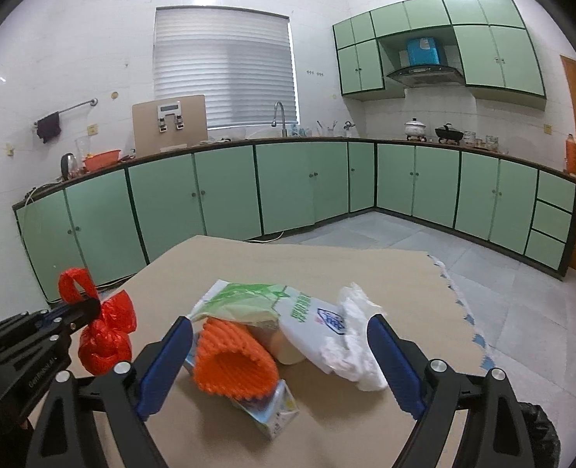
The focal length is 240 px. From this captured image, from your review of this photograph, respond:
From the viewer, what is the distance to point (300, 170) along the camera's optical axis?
1858mm

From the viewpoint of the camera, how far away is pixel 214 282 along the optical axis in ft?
1.229

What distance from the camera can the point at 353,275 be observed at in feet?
1.190

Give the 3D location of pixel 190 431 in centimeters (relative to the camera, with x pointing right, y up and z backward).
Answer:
(-8.1, -16.5, -13.6)

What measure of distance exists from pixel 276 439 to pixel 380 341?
0.131 metres

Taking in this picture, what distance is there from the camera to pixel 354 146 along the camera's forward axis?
2.121 m

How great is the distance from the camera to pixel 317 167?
1.937 meters

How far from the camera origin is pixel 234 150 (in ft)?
5.014

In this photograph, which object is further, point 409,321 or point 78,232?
point 78,232

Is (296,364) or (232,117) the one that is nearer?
(296,364)

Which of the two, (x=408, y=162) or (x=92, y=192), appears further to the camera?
(x=408, y=162)

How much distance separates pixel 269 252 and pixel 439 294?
31.6cm

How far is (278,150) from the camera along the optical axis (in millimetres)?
1705

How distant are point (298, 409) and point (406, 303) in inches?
7.83

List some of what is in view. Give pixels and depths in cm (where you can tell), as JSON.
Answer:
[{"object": "orange foam net", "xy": [233, 360]}, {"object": "green-and-white wrapper", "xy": [280, 301], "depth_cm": 20.1}, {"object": "small carton", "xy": [272, 410], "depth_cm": 12.6}]

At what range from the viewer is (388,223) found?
6.973ft

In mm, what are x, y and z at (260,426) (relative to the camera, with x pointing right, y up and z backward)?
(-19, -140, -132)

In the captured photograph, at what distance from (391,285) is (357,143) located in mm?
2120
